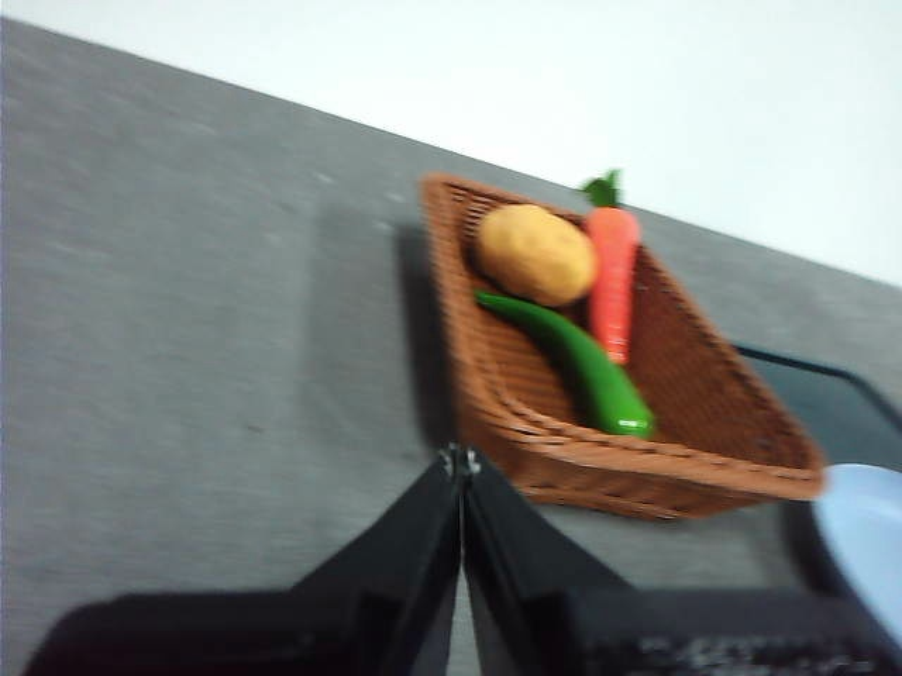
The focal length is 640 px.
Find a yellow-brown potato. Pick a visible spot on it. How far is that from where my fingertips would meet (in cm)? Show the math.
Where the fingertips would meet: at (461, 468), depth ≈ 13.3 cm
Yellow-brown potato: at (533, 252), depth ≈ 44.8 cm
Forward = object depth - fingertip depth = 44.8 - 13.3 = 31.5 cm
Right of the fingertips ≈ 5.1 cm
Down from the fingertips ≈ -8.7 cm
Straight-line distance = sqrt(forward^2 + right^2 + down^2) = sqrt(31.5^2 + 5.1^2 + (-8.7)^2) = 33.1 cm
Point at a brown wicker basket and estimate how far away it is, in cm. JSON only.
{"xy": [705, 465], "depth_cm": 27.8}
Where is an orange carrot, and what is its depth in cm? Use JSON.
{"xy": [612, 278], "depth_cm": 46.0}
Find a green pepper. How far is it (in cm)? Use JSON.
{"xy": [578, 364], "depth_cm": 37.9}
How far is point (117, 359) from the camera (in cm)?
29.5
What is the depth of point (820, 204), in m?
0.925
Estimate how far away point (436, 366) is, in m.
0.383
